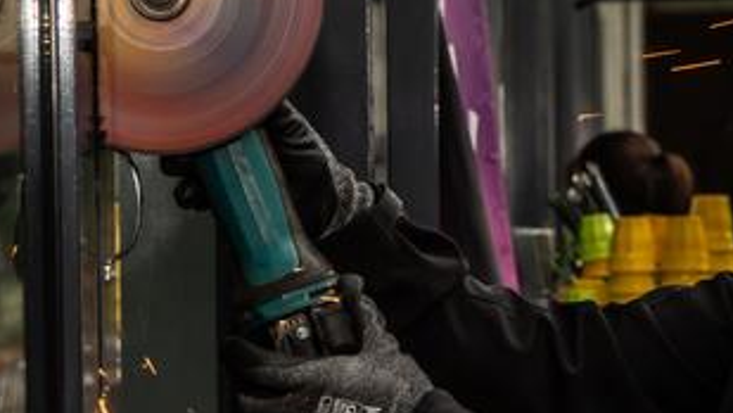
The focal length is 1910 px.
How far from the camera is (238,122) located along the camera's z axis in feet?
6.49

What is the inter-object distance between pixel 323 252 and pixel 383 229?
0.27ft

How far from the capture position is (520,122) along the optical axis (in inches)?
283

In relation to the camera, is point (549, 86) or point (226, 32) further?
point (549, 86)

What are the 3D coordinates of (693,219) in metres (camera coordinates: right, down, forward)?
(0.80, 0.03, 4.62)

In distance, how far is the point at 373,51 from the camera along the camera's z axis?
8.39 feet

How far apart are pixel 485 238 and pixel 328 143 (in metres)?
0.74

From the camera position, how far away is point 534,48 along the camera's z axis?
7203mm

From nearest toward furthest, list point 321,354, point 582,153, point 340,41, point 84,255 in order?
1. point 84,255
2. point 321,354
3. point 340,41
4. point 582,153

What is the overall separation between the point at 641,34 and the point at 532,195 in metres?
11.8

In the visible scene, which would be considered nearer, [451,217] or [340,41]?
[340,41]

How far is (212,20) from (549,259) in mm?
4533

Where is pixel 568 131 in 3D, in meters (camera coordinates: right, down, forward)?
(1.02, -0.38, 9.61)

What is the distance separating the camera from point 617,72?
15.3 metres

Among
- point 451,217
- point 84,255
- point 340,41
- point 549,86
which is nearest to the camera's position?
point 84,255

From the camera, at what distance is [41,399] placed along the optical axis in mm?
1595

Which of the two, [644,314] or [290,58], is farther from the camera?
[644,314]

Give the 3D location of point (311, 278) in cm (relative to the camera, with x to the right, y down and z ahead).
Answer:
(-6, 8, 208)

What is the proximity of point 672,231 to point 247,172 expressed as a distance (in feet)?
8.71

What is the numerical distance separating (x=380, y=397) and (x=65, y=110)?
518mm

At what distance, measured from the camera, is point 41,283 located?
1.59 m

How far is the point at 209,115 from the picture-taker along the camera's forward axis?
1976mm

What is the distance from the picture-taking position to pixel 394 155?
9.38ft
